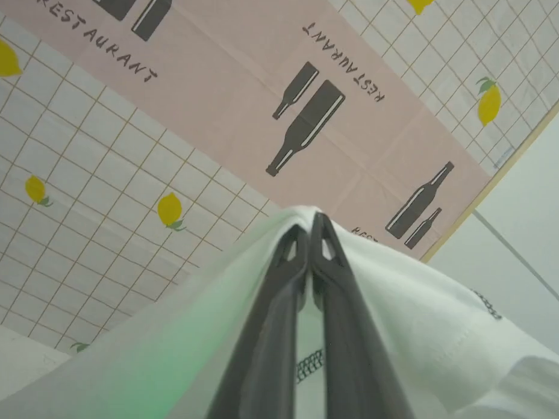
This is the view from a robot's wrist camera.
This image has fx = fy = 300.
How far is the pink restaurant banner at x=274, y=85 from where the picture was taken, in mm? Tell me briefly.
The pink restaurant banner at x=274, y=85 is at a depth of 492 mm.
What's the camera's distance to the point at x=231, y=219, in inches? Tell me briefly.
The camera sees the point at x=231, y=219 at a depth of 21.7 in.
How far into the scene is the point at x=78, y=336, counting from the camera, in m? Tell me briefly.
The z-distance from the camera to the point at x=78, y=336 is 0.592 m.
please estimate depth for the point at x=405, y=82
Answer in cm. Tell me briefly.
From the lens, the point at x=405, y=82 is about 50.9 cm away.
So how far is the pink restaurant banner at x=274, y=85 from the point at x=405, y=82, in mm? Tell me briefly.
distance from the pink restaurant banner at x=274, y=85 to the point at x=405, y=82 is roughly 233 mm
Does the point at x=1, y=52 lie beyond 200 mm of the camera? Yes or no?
Yes.
